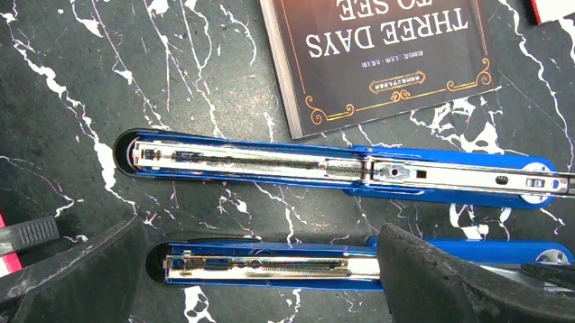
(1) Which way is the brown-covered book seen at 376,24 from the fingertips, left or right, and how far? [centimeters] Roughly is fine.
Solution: right 7 cm
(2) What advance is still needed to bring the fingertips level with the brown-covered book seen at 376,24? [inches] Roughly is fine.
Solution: approximately 6 in
